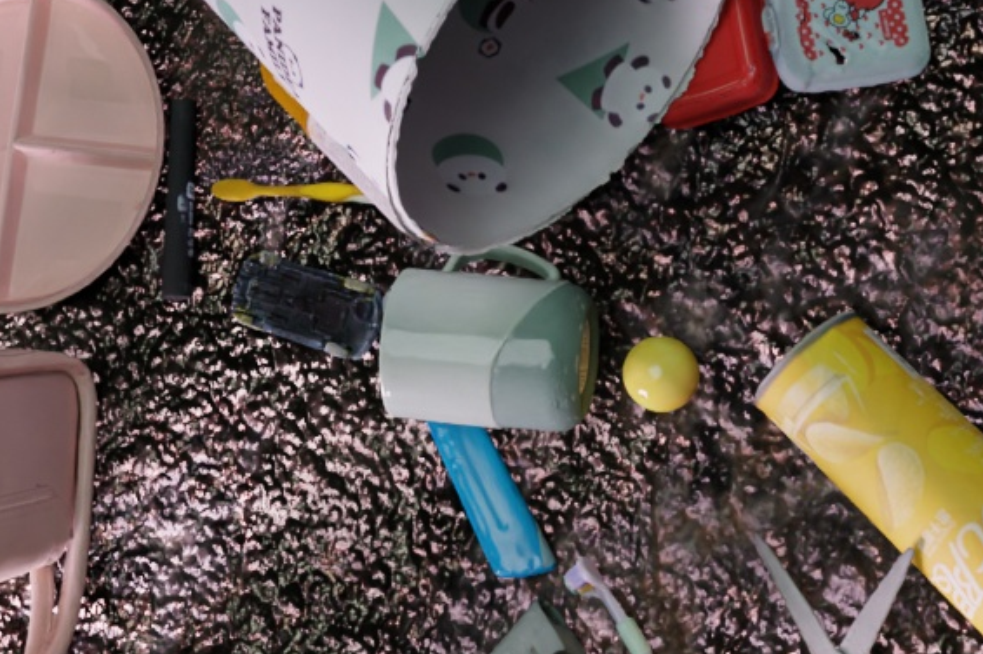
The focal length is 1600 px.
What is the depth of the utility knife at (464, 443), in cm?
91.5
